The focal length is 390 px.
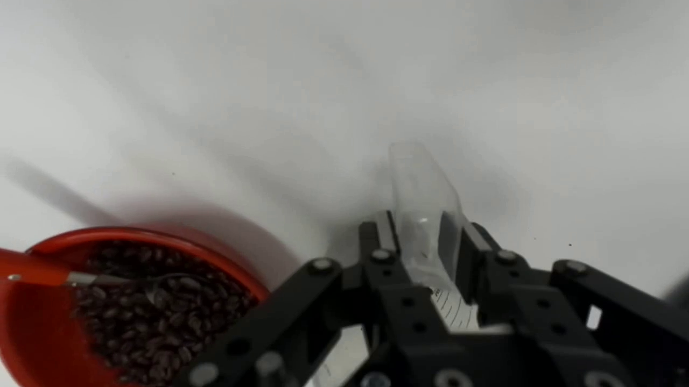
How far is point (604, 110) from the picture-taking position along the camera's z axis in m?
0.22

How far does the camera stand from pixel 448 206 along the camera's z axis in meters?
0.17

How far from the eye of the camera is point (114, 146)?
0.22 metres

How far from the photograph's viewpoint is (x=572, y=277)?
0.386 ft

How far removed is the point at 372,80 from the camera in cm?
20.9

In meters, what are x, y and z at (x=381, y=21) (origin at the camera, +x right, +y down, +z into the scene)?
(0.018, -0.086, 0.196)

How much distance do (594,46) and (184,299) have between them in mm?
264

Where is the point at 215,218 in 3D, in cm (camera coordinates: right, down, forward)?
(-8.0, 1.5, 24.4)

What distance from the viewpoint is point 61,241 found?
17.8 centimetres

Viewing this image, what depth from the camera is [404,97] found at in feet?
0.70

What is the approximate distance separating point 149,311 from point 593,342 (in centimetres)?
23.6

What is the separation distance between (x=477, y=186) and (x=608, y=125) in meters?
0.08

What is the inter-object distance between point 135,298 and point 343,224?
0.13 meters

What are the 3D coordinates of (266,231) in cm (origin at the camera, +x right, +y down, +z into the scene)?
(-4.9, 2.4, 24.8)

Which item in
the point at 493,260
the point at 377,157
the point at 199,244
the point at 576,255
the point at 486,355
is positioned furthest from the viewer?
the point at 576,255

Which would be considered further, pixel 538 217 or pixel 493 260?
pixel 538 217

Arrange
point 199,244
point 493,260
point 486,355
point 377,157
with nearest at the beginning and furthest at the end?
point 486,355, point 493,260, point 199,244, point 377,157

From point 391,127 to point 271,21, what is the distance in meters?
0.08

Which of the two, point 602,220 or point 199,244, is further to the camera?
point 602,220

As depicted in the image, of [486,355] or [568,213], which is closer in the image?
[486,355]

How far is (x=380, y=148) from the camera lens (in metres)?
0.23

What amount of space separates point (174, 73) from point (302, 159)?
3.17 inches

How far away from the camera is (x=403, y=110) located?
0.22 metres
